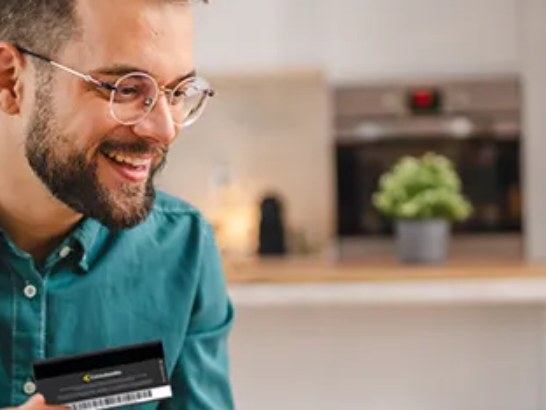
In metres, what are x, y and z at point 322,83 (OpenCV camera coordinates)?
(0.18, -0.44, 4.83)

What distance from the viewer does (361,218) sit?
445 cm

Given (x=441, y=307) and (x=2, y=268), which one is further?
(x=441, y=307)

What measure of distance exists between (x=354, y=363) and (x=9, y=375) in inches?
71.2

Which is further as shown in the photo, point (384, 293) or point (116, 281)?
point (384, 293)

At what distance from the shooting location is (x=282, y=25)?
14.5 feet

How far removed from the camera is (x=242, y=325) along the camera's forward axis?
3.11 meters

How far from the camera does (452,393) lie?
10.2 feet

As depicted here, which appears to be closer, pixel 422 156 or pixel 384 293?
pixel 384 293

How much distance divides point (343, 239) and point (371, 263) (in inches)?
25.8

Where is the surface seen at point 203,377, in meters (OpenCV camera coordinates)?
(-0.08, 0.20, 1.49)

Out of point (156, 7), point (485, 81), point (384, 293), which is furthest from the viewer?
point (485, 81)

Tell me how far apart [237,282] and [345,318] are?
289 millimetres

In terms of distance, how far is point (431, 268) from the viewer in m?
3.08

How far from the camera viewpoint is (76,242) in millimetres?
1417

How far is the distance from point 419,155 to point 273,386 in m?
1.55

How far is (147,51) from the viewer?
4.25 ft

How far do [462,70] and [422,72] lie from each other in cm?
13

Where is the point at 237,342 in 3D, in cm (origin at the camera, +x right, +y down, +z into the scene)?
(-9, 33, 312)

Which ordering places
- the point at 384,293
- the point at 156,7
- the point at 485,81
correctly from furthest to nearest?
the point at 485,81 → the point at 384,293 → the point at 156,7

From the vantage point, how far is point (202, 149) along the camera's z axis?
15.9 ft

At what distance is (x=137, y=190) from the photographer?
1341mm

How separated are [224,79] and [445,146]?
0.84 metres
